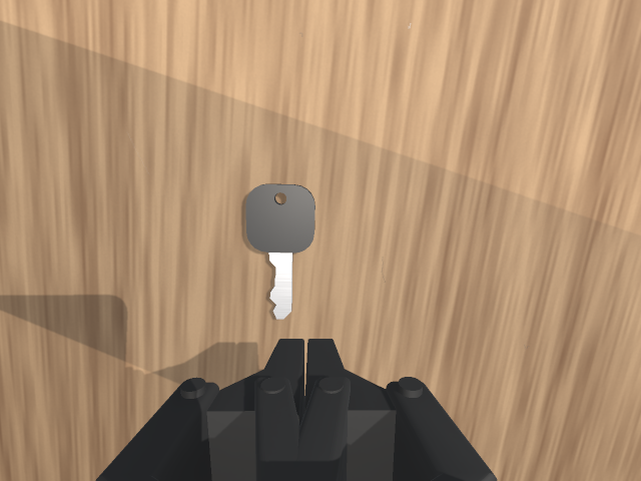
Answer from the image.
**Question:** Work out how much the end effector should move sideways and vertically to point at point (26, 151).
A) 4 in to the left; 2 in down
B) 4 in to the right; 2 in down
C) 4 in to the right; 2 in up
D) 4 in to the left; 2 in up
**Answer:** D

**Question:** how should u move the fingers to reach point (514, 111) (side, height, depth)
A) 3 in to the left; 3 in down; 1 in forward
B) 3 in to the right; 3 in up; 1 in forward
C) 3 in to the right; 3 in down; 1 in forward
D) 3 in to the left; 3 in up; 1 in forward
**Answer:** B

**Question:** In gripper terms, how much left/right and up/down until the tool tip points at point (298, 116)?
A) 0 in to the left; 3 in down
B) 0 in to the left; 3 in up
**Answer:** B

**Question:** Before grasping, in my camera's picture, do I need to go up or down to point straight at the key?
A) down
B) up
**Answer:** B

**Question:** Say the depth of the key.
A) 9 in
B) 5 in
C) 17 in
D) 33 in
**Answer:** B

